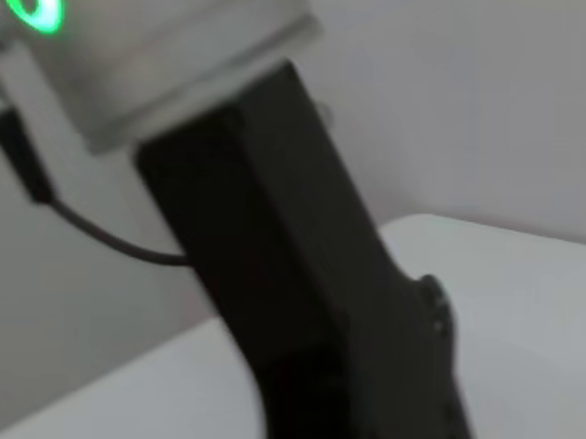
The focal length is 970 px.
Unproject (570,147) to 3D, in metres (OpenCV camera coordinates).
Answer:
(0.186, -0.048, 0.670)

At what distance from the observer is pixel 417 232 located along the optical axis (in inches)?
32.55

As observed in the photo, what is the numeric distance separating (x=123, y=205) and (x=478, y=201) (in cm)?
36.3

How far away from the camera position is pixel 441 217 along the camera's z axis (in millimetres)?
819

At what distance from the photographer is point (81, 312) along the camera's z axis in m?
1.002

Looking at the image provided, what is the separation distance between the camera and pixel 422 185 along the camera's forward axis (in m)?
0.808

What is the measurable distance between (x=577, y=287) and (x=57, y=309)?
0.553m

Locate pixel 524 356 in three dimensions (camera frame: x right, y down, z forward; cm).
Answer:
(14.0, 8.3, 59.5)

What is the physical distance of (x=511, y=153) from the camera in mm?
715

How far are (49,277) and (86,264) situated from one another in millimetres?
40

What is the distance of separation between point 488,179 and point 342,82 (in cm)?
16.0

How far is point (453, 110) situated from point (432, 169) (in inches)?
2.54

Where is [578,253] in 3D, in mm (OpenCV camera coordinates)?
(200, 24, 694)

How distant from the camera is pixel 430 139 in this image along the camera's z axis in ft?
2.539

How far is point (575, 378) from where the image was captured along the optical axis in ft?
1.823

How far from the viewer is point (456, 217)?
79.9 centimetres

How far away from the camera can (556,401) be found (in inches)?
21.35

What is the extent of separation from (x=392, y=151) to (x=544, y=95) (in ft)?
0.576
